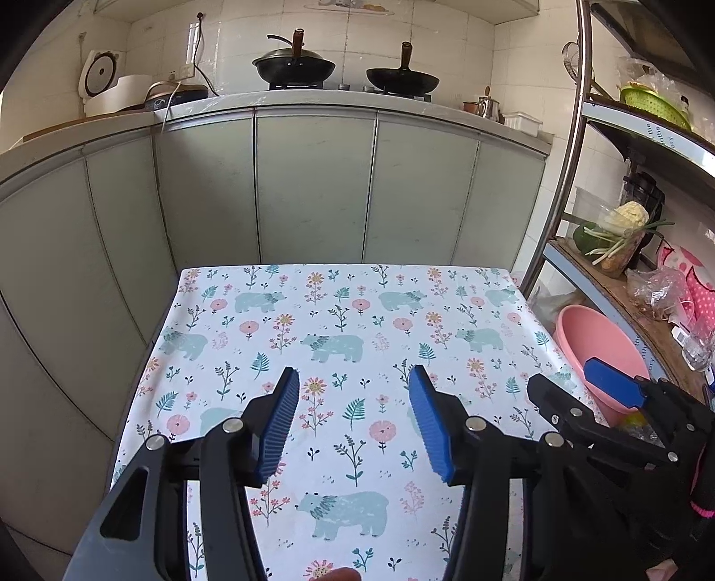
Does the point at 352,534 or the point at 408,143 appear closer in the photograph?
the point at 352,534

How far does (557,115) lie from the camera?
72.6 centimetres

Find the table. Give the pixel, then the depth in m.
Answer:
(268, 331), 0.292 m

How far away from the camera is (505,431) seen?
21.4cm

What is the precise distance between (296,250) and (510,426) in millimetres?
938

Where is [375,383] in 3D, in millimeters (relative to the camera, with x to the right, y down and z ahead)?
(19, 76, 255)

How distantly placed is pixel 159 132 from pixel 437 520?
1.13 metres

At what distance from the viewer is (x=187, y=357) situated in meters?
0.25

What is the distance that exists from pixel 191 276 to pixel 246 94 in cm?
67.1

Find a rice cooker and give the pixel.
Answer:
(112, 85)

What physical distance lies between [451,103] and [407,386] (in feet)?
5.14

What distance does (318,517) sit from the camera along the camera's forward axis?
0.15 metres

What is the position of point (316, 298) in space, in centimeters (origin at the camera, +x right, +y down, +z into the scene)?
(-4.9, -0.7, 34.4)

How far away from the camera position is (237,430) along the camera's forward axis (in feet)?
0.24

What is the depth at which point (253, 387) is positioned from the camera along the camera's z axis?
235 mm

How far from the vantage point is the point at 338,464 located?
18.7cm

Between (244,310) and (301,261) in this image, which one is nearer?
(244,310)

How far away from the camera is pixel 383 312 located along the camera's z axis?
33.5 cm

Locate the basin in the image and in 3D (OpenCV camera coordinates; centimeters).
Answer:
[590,331], at (43.9, 5.2, 37.4)
